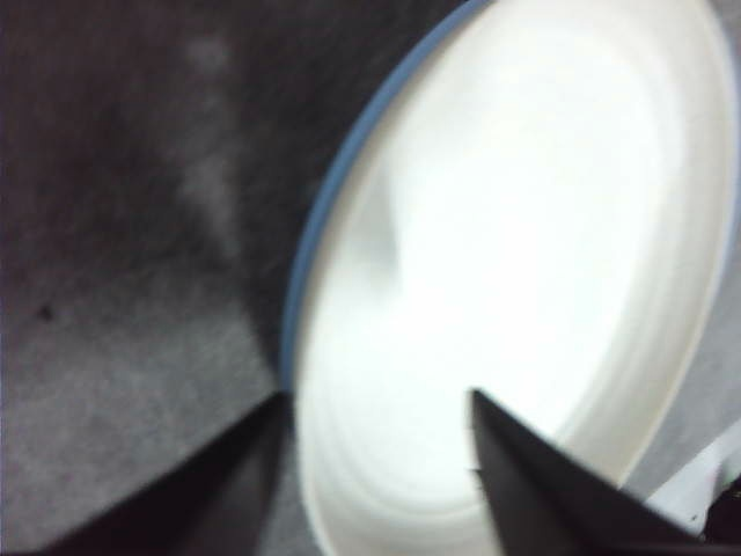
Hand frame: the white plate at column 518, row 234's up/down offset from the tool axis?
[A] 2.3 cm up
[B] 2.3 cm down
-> [A] 2.3 cm up
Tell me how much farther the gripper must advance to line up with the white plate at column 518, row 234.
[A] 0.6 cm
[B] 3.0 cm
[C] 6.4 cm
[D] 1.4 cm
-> [C] 6.4 cm
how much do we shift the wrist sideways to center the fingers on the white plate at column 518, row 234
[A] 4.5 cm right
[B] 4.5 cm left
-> [A] 4.5 cm right
